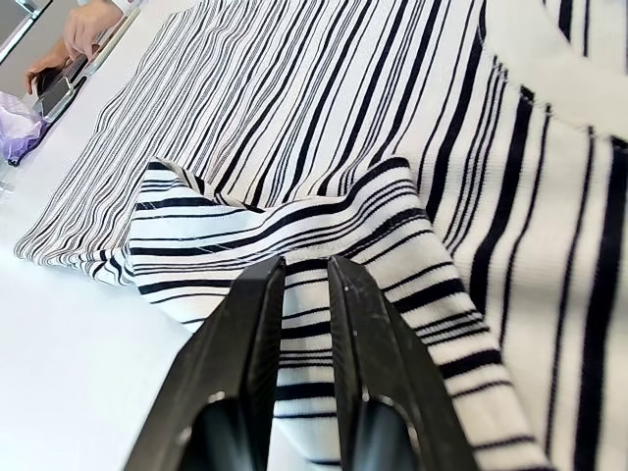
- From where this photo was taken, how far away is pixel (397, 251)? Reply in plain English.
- The distance from the camera to pixel (397, 251) is 9.6 cm.
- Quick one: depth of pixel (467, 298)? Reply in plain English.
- In camera coordinates, pixel (467, 298) has a depth of 8.7 cm.
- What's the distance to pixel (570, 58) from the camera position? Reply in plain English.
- Pixel (570, 58) lies at roughly 11.2 cm from the camera.
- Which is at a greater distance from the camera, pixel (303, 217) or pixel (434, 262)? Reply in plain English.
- Measured from the camera, the farther of pixel (303, 217) and pixel (434, 262) is pixel (303, 217).
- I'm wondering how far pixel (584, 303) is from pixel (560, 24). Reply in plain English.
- Pixel (584, 303) lies at a distance from pixel (560, 24) of about 11.7 cm.
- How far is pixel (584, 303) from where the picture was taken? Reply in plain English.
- Seen from the camera, pixel (584, 303) lies at a depth of 8.1 cm.
